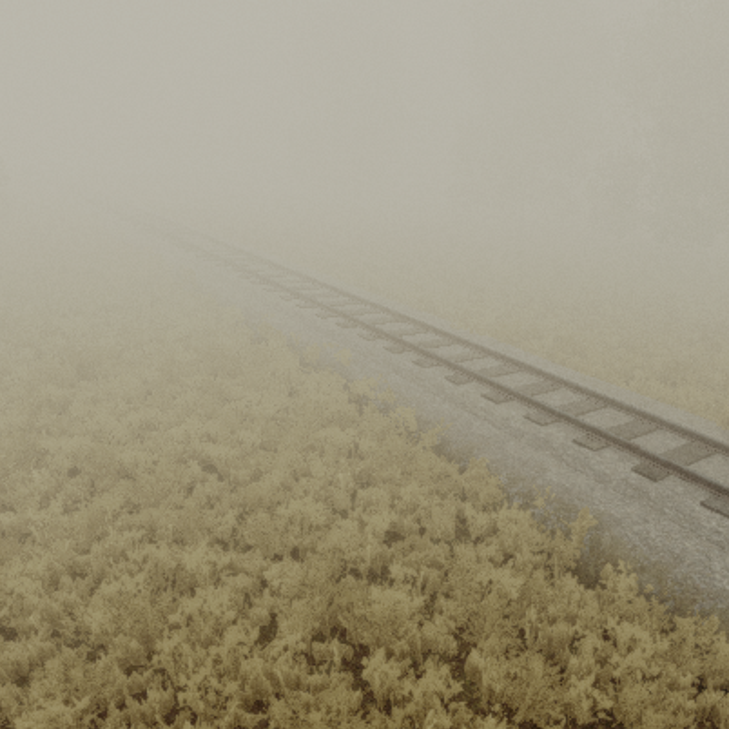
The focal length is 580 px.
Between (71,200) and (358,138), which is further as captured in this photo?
(358,138)

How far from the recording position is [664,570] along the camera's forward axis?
6.89 m

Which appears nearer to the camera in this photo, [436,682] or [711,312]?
[436,682]

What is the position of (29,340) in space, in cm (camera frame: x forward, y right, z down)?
(1509, -790, -46)

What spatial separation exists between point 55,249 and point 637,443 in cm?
2391

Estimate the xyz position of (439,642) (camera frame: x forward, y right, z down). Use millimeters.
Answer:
(6162, 846, 3143)

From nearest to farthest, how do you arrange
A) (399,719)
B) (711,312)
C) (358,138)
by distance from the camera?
(399,719)
(711,312)
(358,138)

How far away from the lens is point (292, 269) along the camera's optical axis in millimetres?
24777

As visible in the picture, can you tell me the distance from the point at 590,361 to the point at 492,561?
951 cm

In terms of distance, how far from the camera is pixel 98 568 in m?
7.33

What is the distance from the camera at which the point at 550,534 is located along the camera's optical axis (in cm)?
810

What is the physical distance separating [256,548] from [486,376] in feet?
21.9

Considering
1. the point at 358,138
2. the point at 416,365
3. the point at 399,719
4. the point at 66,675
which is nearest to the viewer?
the point at 399,719

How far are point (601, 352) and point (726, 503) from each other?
8.87 meters

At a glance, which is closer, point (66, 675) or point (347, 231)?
point (66, 675)

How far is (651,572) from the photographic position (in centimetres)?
695
